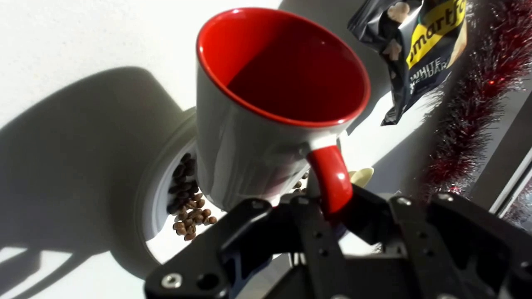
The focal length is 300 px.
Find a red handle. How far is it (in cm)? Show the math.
Position in the image: (324, 158)
Edges: (321, 148), (340, 209)
Span in pixels = √((340 - 321)² + (209 - 148)²) = 64 px
Physical span ≈ 2.7 cm
Distance = focal length · physical span / span in pixels = 300 · 2.7 / 64 = 12.7 cm
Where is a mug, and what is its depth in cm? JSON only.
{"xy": [283, 81], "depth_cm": 18.0}
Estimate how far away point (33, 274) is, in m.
0.249
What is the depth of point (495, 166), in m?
0.603
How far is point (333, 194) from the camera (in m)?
0.128
